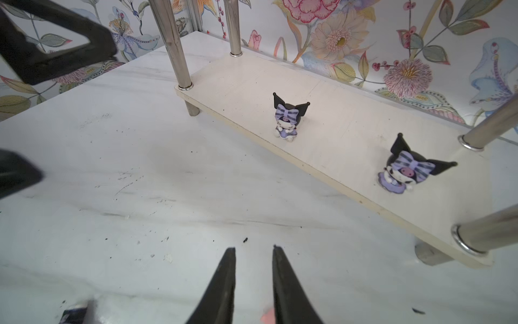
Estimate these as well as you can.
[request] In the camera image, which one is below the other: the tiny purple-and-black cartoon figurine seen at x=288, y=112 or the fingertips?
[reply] the fingertips
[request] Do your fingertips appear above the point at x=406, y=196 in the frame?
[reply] no
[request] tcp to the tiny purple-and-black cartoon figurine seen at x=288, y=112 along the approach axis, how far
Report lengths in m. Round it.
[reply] 0.18 m
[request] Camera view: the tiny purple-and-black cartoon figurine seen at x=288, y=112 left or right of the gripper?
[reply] right
